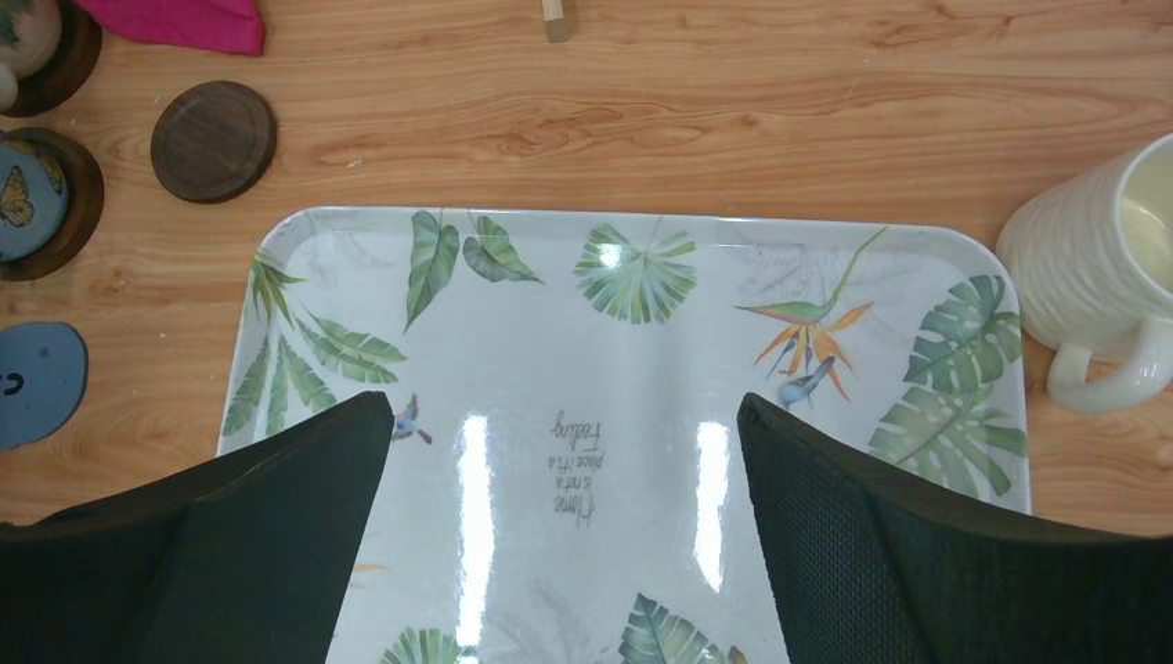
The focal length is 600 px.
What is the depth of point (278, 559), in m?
0.097
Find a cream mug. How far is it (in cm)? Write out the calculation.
Pixel: (1085, 241)
Edge pixels: (1084, 173), (1084, 411)
Span in pixels = 411 - 173 = 238 px
Real span ~ 11.4 cm
Depth = focal length * real span / span in pixels = 600 * 11.4 / 238 = 28.7 cm
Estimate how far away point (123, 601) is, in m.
0.065
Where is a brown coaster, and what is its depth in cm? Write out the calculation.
Pixel: (213, 141)
Edge pixels: (167, 189), (259, 97)
Span in pixels = sqrt((259 - 167)**2 + (189 - 97)**2) = 130 px
Real span ~ 8.9 cm
Depth = focal length * real span / span in pixels = 600 * 8.9 / 130 = 41.1 cm
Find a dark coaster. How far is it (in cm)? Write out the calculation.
Pixel: (42, 346)
Edge pixels: (43, 323), (43, 436)
Span in pixels = 436 - 323 = 113 px
Real span ~ 7.6 cm
Depth = focal length * real span / span in pixels = 600 * 7.6 / 113 = 40.4 cm
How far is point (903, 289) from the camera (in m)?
0.339
